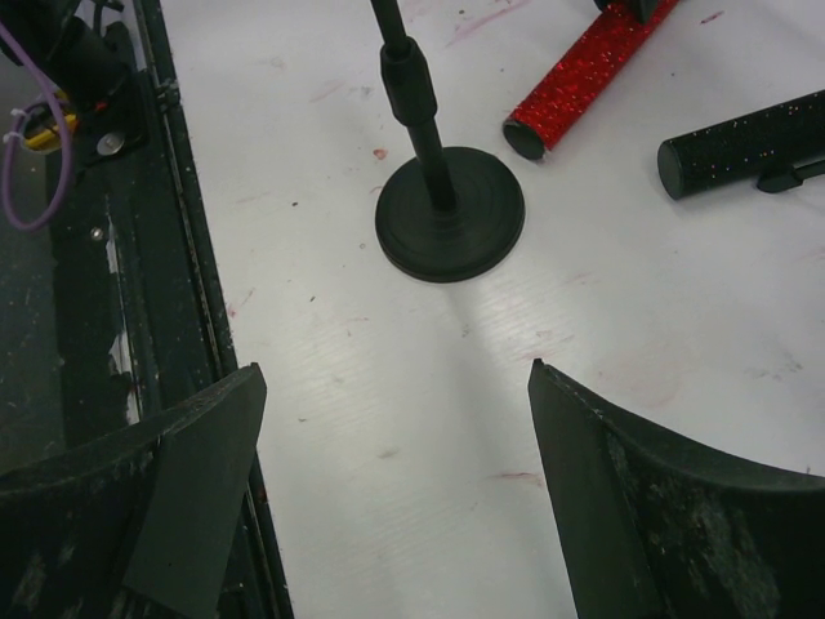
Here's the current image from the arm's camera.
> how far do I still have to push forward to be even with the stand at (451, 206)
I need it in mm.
Something like 208 millimeters.
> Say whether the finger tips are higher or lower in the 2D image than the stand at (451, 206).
In the 2D image, the finger tips appear lower than the stand at (451, 206).
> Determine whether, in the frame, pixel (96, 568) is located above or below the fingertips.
In the frame, pixel (96, 568) is below the fingertips.
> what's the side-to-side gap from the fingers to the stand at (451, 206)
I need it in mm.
It's 33 millimeters right.
